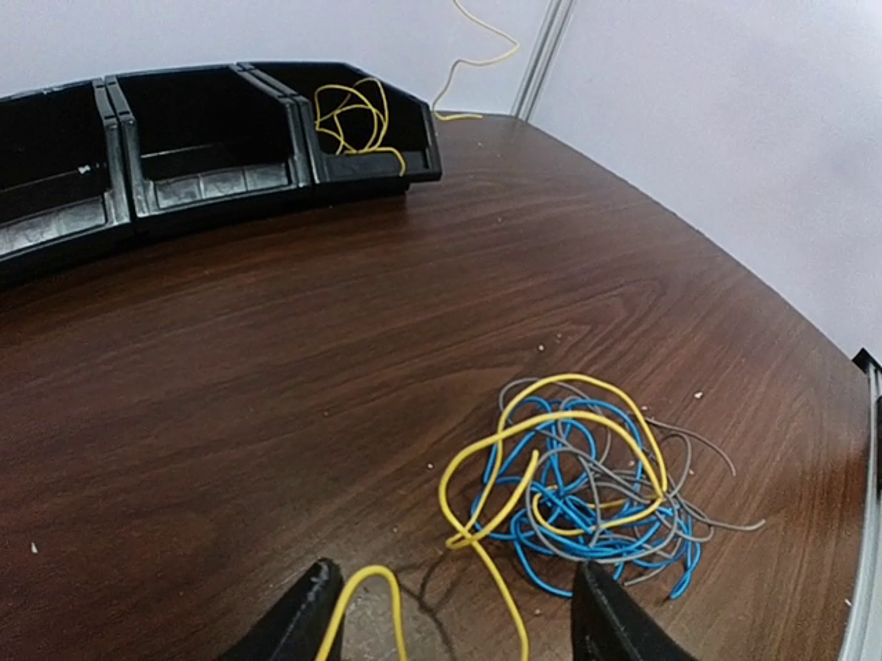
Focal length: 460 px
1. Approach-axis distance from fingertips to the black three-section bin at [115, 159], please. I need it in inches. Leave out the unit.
6.4
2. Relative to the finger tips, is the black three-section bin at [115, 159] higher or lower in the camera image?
higher
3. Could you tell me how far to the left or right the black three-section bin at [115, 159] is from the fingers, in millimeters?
left by 195
